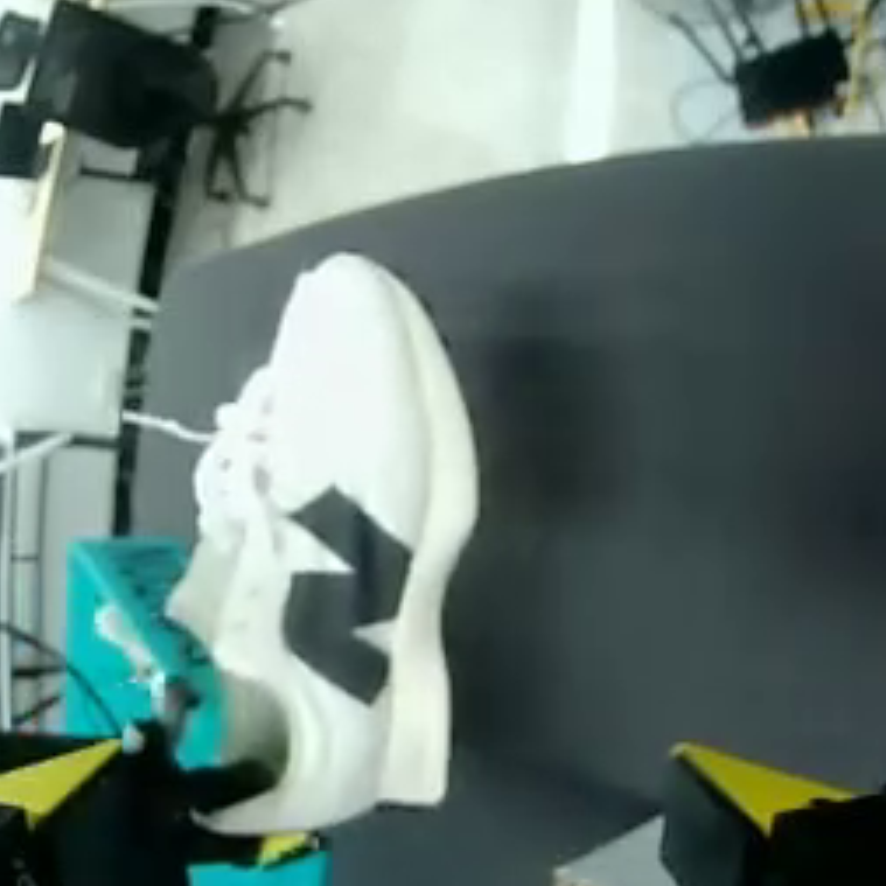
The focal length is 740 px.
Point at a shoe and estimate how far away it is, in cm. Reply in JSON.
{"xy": [337, 478], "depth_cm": 31.9}
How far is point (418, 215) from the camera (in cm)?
57.6
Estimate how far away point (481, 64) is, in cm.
165.7
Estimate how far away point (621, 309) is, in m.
0.418
